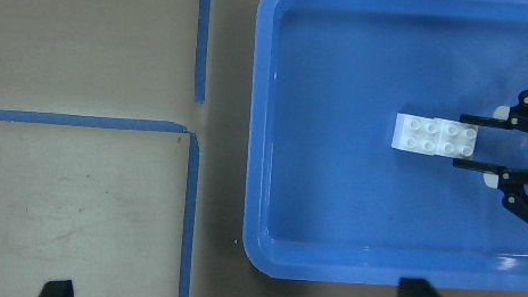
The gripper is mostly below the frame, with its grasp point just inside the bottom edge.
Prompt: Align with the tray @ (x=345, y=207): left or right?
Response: Should be right.

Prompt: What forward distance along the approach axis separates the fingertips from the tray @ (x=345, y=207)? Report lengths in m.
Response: Around 0.326 meters forward.

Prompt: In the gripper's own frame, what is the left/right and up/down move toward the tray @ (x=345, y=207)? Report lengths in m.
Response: It's 0.123 meters right and 0.084 meters down.

